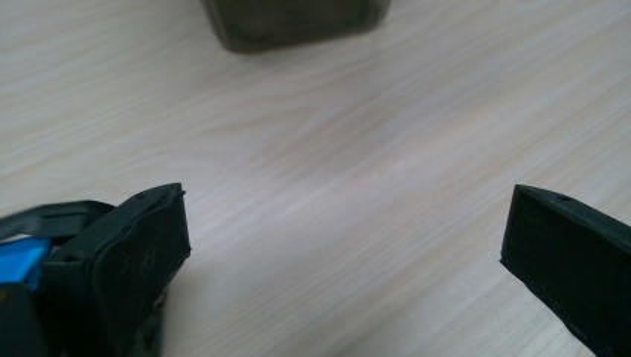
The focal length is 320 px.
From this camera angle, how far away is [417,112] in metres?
0.196

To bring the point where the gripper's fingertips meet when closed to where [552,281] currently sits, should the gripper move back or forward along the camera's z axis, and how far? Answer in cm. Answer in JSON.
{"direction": "back", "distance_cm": 4.1}

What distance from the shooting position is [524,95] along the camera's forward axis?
202 millimetres

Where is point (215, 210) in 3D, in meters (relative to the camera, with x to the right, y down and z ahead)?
(-0.051, 0.016, 0.164)

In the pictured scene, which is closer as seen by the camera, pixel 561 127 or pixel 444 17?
pixel 561 127

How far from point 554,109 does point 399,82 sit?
0.096 m

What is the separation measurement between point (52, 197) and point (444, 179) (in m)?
0.207

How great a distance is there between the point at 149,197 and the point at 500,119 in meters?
0.195

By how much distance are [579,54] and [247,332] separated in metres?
0.274

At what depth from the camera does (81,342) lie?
0.182 feet

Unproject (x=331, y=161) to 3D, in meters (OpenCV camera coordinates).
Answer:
(0.009, -0.010, 0.179)

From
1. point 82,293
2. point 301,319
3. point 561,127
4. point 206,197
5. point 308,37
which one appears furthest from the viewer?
point 308,37

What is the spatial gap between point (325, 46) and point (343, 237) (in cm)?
13.8

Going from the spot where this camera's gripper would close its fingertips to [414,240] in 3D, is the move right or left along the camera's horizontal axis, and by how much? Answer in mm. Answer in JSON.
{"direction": "right", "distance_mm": 38}

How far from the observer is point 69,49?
22.6 centimetres

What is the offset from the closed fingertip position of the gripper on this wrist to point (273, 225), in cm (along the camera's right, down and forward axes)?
(-3.1, 1.6, 4.7)

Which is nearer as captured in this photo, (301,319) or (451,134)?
(301,319)

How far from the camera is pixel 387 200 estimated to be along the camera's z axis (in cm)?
16.7

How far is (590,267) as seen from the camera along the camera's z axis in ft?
0.210

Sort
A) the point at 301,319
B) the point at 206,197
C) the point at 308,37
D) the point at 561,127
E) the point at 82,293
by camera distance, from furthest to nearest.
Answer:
the point at 308,37 > the point at 561,127 > the point at 206,197 > the point at 301,319 > the point at 82,293

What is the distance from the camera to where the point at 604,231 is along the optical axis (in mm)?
62

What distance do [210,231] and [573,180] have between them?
0.633ft

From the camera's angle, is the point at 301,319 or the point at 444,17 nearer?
the point at 301,319

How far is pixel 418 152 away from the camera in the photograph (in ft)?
0.596

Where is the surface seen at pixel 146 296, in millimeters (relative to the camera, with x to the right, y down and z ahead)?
(-35, 25, 67)

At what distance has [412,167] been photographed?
0.580ft

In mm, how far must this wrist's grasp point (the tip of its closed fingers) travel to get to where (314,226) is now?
50
